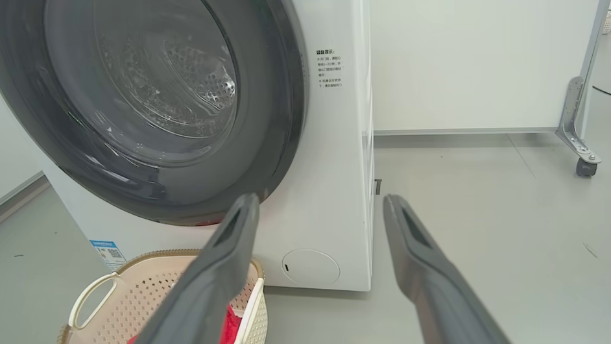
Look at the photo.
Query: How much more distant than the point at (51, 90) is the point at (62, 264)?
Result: 0.343 m
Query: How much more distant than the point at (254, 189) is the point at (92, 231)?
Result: 0.197 m
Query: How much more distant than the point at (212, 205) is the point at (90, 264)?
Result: 0.332 m
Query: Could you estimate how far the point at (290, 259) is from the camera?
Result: 0.569 m
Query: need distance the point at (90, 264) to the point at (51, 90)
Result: 0.512 m
